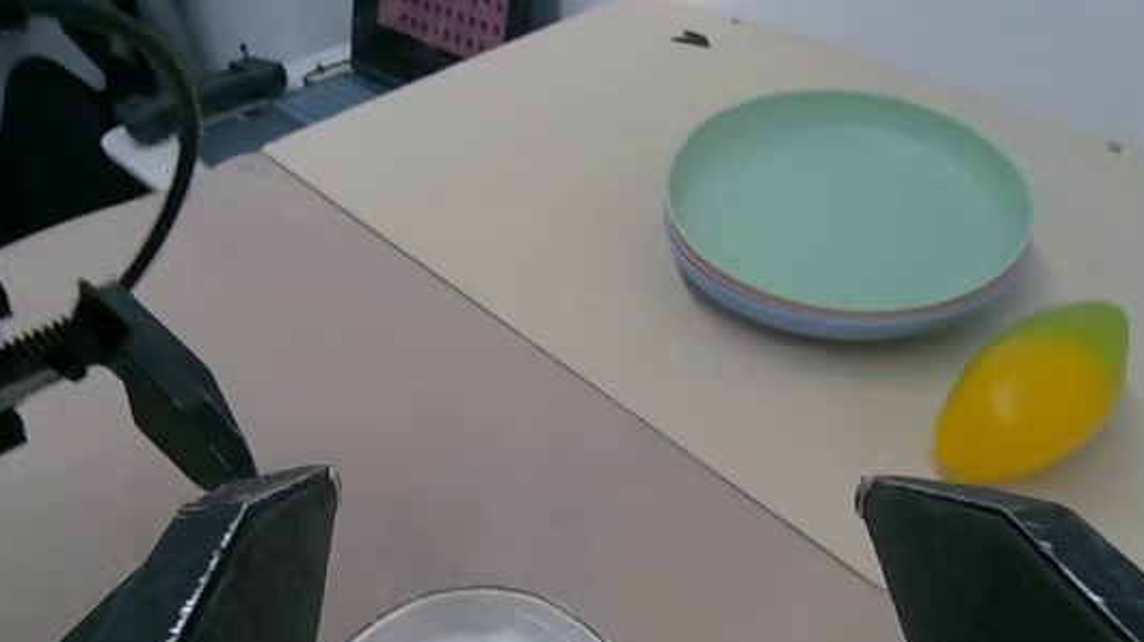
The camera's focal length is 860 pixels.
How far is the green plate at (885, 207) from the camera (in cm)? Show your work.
Real size ≈ 19.3 cm
Edge pixels: (672, 177), (1029, 228)
Size in the image = √((1029 - 672)² + (228 - 177)²) = 361 px
Distance = focal length · real size / size in the image = 860 · 19.3 / 361 = 46.0 cm
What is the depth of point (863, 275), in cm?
46.0
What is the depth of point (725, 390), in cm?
43.1
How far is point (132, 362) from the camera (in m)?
0.205
